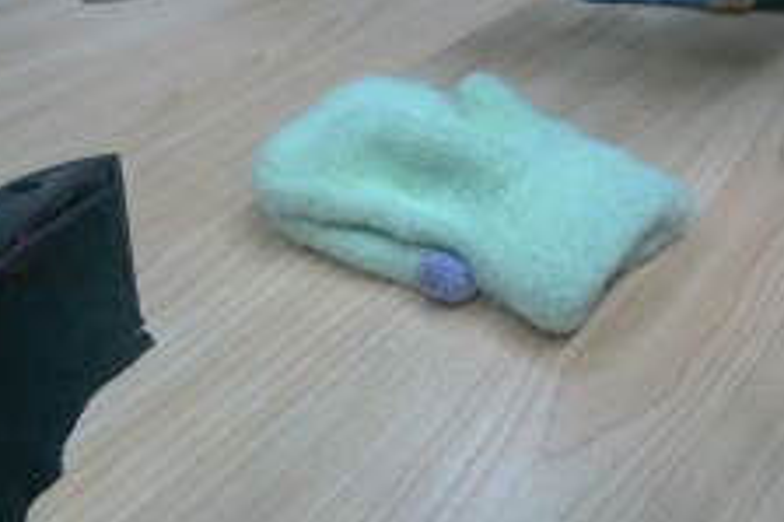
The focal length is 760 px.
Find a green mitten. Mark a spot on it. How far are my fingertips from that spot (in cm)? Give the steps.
Where the fingertips would meet: pixel (498, 212), depth ~ 11.4 cm
Green mitten: pixel (414, 180), depth ~ 20.9 cm
Ahead = object depth - fingertip depth = 20.9 - 11.4 = 9.5 cm
Right of the fingertips ~ -1.5 cm
Down from the fingertips ~ -0.2 cm
Total distance = sqrt(ahead**2 + right**2 + down**2) = sqrt(9.5**2 + (-1.5)**2 + (-0.2)**2) = 9.6 cm
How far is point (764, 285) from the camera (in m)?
0.188
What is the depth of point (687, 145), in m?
0.247
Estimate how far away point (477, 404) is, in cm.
16.6
